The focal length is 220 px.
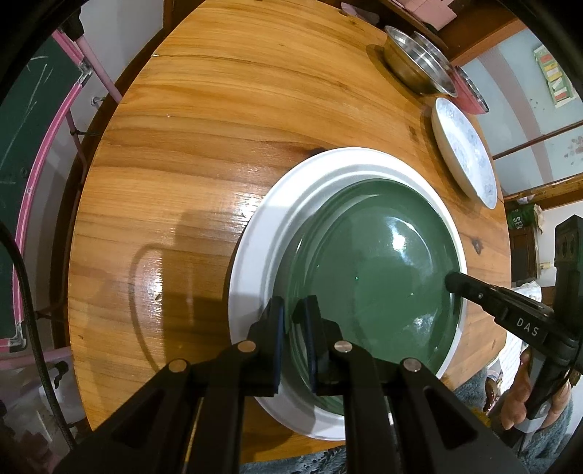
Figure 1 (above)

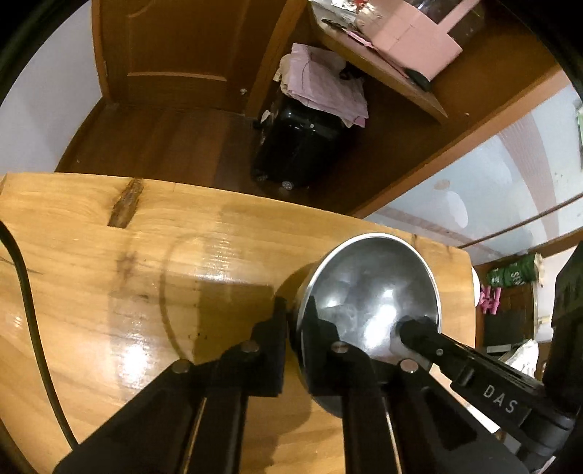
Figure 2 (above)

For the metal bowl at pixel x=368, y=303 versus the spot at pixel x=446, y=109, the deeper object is the spot at pixel x=446, y=109.
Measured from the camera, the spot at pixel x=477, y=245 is 92.4 cm away.
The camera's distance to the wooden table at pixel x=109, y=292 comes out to 11.2 cm.
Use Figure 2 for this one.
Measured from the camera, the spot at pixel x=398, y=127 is 47.6 cm away.
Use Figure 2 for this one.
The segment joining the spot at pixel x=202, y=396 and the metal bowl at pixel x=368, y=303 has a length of 11.7 cm.
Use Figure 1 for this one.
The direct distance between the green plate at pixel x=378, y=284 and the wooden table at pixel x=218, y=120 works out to 16.4 cm.
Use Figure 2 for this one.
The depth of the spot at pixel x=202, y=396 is 6.2 cm.
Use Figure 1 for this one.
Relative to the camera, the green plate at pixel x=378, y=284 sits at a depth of 15.1 cm.
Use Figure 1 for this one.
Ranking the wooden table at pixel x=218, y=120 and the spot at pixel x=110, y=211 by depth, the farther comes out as the wooden table at pixel x=218, y=120.
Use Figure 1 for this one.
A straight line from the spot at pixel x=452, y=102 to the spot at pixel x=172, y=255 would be 55.4 cm long.
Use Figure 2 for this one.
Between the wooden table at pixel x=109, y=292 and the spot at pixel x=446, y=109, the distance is 59.5 cm.
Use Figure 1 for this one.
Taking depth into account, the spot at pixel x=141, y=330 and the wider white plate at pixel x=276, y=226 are 10.1 cm apart.
